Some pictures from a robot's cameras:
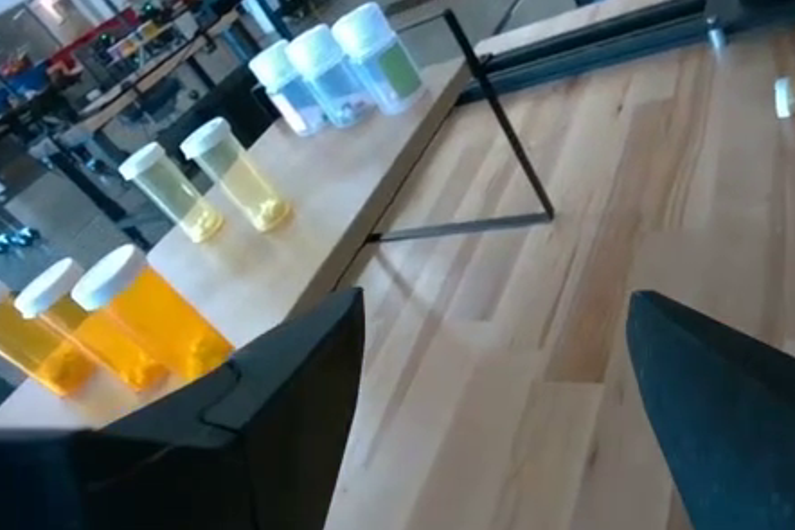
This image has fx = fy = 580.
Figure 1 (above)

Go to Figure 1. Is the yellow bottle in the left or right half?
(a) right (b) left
b
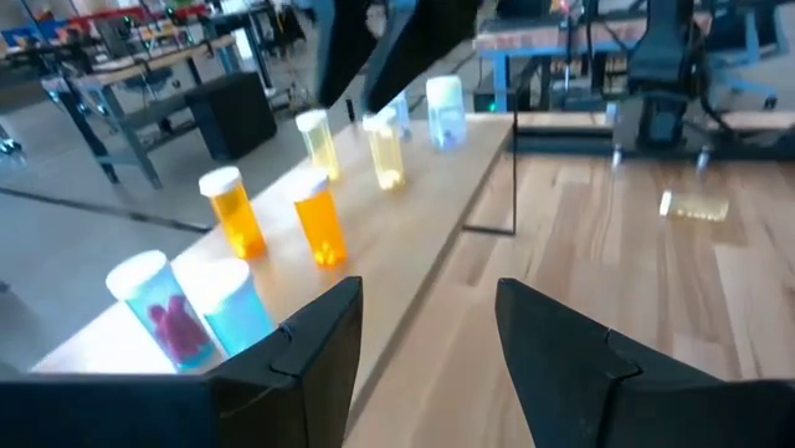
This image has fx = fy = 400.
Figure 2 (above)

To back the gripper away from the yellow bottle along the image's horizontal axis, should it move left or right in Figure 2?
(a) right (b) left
a
